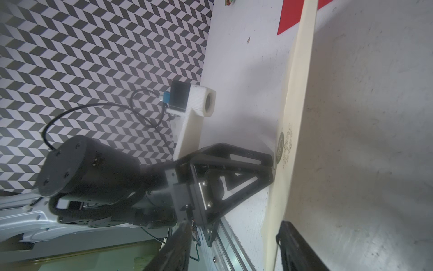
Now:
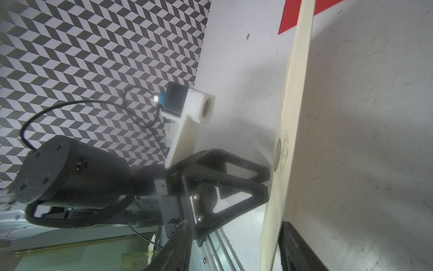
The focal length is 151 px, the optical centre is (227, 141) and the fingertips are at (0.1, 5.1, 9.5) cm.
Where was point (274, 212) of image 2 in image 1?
[279, 200]
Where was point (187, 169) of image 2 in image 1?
[195, 157]
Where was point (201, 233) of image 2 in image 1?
[211, 219]
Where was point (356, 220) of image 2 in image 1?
[360, 206]
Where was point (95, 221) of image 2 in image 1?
[110, 213]
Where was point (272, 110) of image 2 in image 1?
[274, 109]
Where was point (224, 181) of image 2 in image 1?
[230, 165]
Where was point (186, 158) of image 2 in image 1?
[192, 152]
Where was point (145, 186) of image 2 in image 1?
[155, 182]
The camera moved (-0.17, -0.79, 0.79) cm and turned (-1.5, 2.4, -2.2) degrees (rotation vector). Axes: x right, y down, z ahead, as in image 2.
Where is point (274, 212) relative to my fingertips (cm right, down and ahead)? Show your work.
Same point in image 1: (279, 200)
Lens distortion: small
Corrected for the turn = (279, 200) rotated by (1.5, -2.4, 2.2) degrees = (269, 197)
Parallax in y = 197 - 212 = -15 px
Pixels from centre = 197 - 141 = 56 px
Depth = (focal length × move down - pixels from centre × move ahead) / parallax = (151 × (-0.79) - 56 × 0.79) / (-15) = (-119.29 - 44.24) / (-15) = -163.53 / (-15) = 10.9 cm
Right of the camera ≈ 3.4 cm
Down from the camera ≈ 4.8 cm
Offset = (right, down, depth) - fingertips = (3.4, 4.8, 10.9) - (0.1, 5.1, 9.5) = (3.3, -0.3, 1.4) cm
Would the fingertips close on that exact spot? maybe
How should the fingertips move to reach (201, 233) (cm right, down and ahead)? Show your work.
Same point in image 1: (211, 219)
Lens distortion: small, but non-square pixels can throw off triangulation
Estimated depth ≈ 14.0 cm
Right of the camera ≈ -2.4 cm
Down from the camera ≈ 8.0 cm
Offset = (right, down, depth) - fingertips = (-2.4, 8.0, 14.0) - (0.1, 5.1, 9.5) = (-2.5, 2.9, 4.5) cm
Would the fingertips close on that exact spot? no
